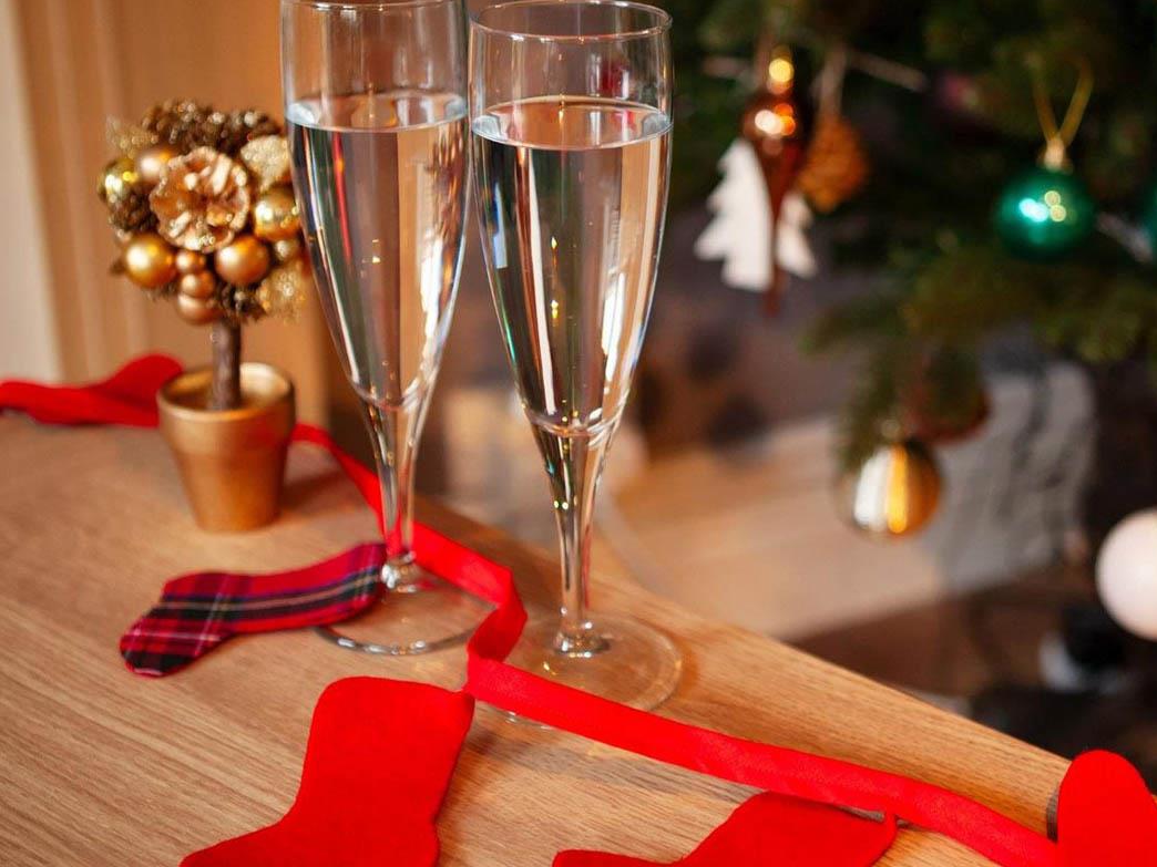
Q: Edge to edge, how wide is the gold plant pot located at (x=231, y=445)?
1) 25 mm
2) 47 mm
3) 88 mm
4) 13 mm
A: 2)
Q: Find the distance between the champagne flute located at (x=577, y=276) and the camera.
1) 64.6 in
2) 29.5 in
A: 2)
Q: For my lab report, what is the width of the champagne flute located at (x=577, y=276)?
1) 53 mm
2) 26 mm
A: 1)
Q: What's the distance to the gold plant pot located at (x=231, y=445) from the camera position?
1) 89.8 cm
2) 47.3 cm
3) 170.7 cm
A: 1)
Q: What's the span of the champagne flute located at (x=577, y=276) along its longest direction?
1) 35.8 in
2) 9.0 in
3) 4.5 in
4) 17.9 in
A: 2)
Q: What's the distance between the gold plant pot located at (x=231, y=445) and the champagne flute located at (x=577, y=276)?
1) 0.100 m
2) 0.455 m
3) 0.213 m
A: 3)
